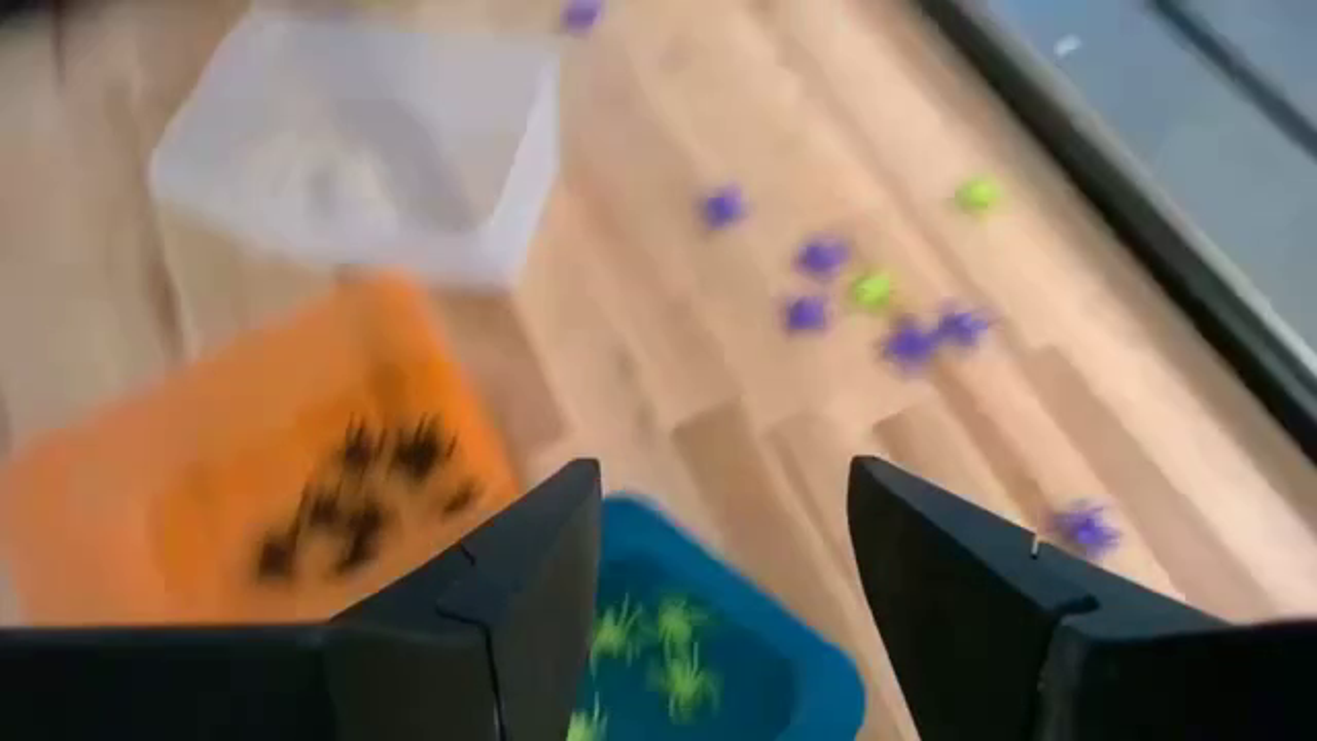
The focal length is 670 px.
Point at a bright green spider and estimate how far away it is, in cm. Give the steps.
Position in the image: (684, 680)
Edge pixels: (667, 695), (710, 671)
Apparent span = √((710 − 667)² + (695 − 671)²) = 49 px
Physical span ≈ 2.1 cm
Distance = focal length × physical span ÷ apparent span = 670 × 2.1 ÷ 49 = 28.7 cm
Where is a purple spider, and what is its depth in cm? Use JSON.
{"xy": [1081, 525], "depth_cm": 31.5}
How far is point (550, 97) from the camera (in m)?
0.361
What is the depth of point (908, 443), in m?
0.333
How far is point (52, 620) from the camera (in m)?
0.308
